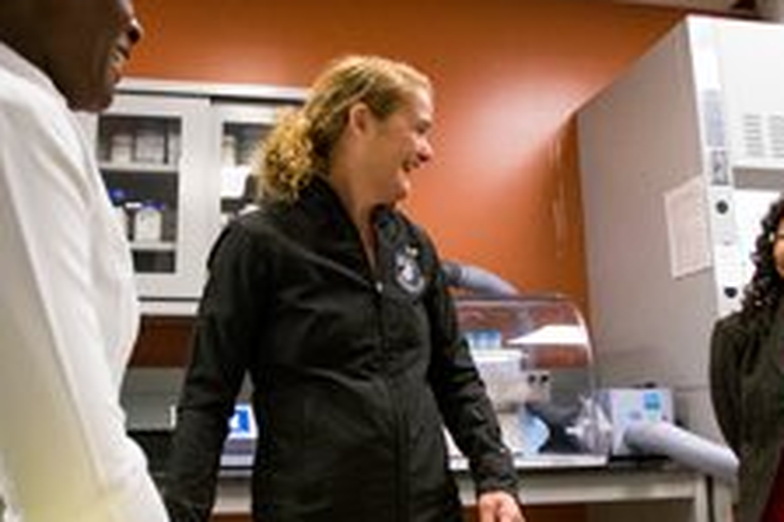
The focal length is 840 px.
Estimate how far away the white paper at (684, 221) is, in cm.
273.0
